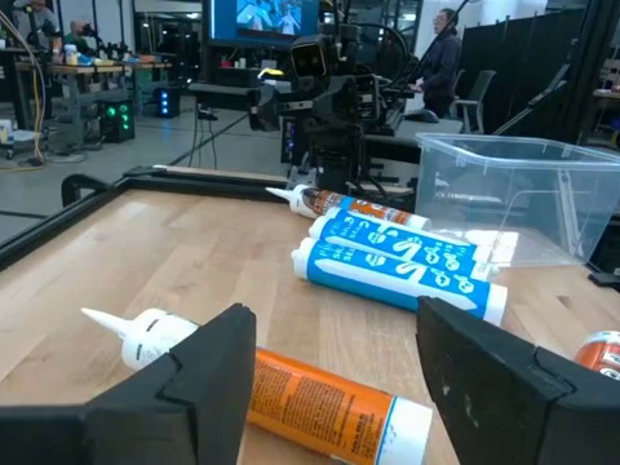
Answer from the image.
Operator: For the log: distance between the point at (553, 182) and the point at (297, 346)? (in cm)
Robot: 38.5 cm
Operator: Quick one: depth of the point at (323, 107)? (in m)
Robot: 0.521 m
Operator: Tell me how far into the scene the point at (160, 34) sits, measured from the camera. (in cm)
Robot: 474.8 cm
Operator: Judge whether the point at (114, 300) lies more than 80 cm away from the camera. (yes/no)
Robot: no
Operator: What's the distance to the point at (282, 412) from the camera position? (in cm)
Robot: 25.9 cm
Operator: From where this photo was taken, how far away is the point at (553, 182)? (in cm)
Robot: 52.6 cm
